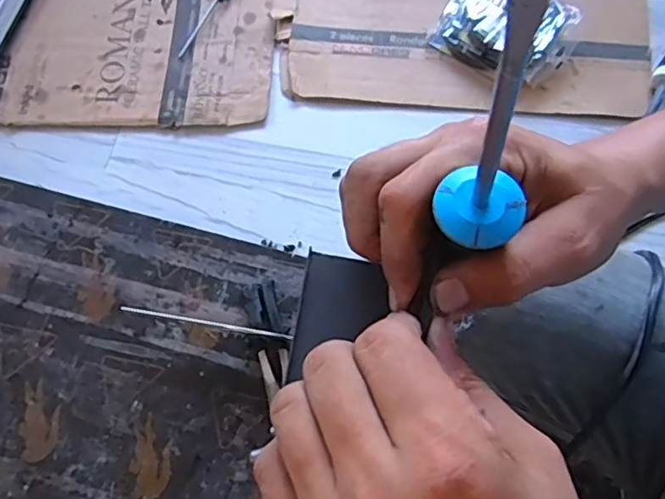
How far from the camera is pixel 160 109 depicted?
0.957 meters

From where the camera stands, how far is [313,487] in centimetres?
16.6

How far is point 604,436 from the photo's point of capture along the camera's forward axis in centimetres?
44.0

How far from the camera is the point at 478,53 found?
93.2 cm

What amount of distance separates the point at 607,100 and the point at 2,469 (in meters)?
1.034

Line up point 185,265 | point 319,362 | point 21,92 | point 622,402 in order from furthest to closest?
point 21,92 > point 185,265 > point 622,402 > point 319,362

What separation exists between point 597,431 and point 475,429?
1.119ft

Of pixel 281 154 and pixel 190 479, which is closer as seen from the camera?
pixel 190 479

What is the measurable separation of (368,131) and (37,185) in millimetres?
532

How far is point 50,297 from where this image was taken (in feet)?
2.833

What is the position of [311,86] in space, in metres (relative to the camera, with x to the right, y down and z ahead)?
(-0.034, -0.266, 0.947)

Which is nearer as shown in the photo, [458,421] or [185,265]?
[458,421]

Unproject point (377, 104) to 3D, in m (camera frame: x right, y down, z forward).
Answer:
(0.073, -0.235, 0.940)

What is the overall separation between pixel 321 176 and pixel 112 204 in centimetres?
33.2

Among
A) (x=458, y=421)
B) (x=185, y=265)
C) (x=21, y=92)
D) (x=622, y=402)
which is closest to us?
(x=458, y=421)

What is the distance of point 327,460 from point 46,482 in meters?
0.769

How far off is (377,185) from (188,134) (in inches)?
30.99

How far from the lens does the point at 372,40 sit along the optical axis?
975 millimetres

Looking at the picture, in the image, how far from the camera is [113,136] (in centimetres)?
95.3

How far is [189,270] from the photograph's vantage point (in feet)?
2.841

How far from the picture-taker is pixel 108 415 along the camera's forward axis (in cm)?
80.9

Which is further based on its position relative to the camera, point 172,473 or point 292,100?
point 292,100

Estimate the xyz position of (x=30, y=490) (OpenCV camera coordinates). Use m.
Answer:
(-0.404, 0.322, 0.785)
